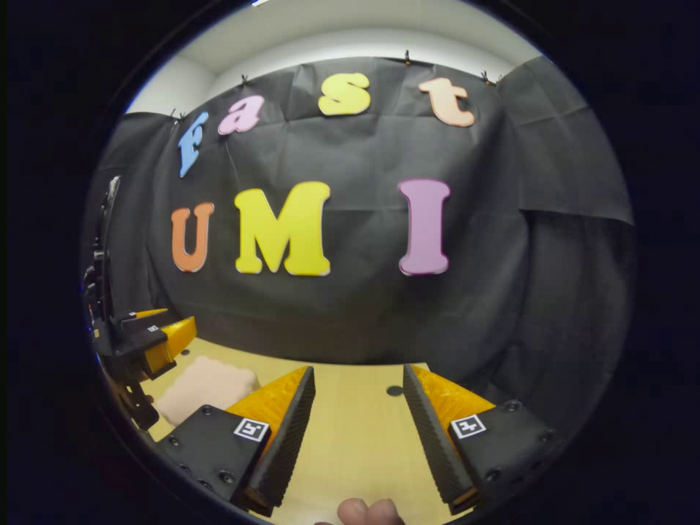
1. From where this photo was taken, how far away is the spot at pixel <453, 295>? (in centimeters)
Its depth is about 71 cm.
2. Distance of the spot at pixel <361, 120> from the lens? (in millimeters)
I'd say 680 mm.
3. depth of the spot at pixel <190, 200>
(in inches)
Roughly 31 in from the viewpoint.
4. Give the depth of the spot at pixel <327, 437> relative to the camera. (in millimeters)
Depth: 399 mm.
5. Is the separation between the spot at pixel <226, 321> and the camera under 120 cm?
yes
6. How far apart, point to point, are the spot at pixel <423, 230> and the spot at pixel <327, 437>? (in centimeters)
approx 70 cm
